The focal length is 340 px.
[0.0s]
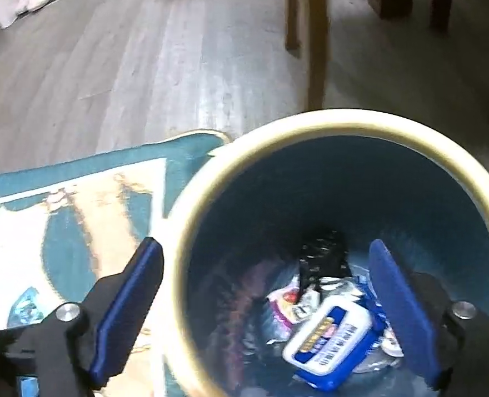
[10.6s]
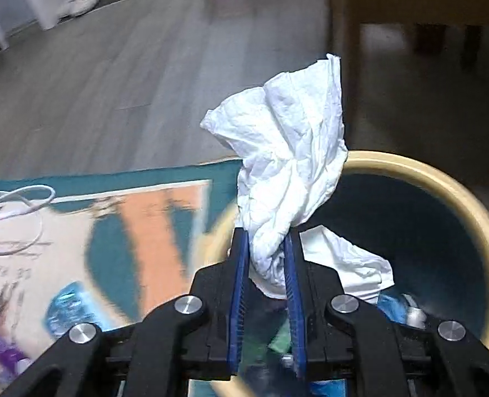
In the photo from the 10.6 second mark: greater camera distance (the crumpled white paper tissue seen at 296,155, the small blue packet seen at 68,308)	the small blue packet
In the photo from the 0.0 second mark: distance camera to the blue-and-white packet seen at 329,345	13.1 in
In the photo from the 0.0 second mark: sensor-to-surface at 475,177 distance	8.4 in
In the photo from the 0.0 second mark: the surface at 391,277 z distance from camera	3.6 in
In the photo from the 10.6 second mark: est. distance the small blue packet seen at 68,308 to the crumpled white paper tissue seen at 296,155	12.6 in
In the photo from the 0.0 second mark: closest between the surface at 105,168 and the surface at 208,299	the surface at 208,299
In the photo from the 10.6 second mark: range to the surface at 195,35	40.2 in
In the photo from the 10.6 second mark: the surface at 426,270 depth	13.7 in
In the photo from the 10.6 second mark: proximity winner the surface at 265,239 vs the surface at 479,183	the surface at 265,239
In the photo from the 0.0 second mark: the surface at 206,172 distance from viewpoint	10.3 in
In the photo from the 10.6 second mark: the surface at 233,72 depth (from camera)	33.7 in
